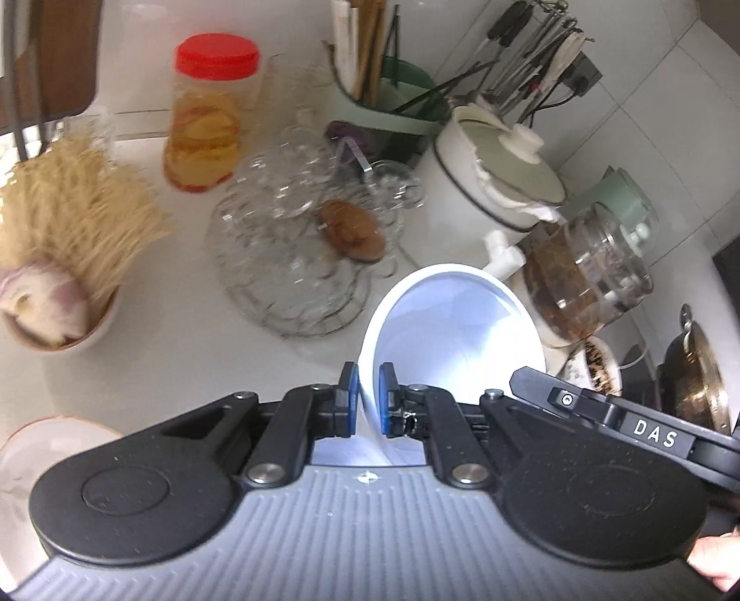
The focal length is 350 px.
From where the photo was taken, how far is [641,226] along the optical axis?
342 millimetres

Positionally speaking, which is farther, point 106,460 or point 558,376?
point 558,376

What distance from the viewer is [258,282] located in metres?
0.328

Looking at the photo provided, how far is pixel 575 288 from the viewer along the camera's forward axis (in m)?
0.387

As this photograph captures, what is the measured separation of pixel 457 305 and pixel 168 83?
405 millimetres

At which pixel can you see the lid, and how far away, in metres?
(506, 163), 0.342 metres

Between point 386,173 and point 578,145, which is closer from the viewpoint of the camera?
point 386,173

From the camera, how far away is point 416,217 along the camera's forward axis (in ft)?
1.375

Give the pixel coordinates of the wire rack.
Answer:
[296, 250]

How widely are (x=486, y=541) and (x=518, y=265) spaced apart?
0.336 metres

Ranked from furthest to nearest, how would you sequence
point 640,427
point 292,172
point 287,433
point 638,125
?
point 638,125, point 292,172, point 640,427, point 287,433

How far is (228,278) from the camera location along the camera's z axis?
0.325m

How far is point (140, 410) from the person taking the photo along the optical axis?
22.9 cm

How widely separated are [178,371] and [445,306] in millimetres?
227

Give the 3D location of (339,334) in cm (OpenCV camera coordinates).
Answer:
(-3.1, 4.5, 35.5)

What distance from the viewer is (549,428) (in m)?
0.076

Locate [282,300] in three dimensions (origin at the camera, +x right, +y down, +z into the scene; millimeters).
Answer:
(-85, 9, 333)

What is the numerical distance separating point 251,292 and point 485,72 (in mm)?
452

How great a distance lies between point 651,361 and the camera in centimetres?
71.4

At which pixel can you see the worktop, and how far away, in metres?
[194, 352], 0.278 metres
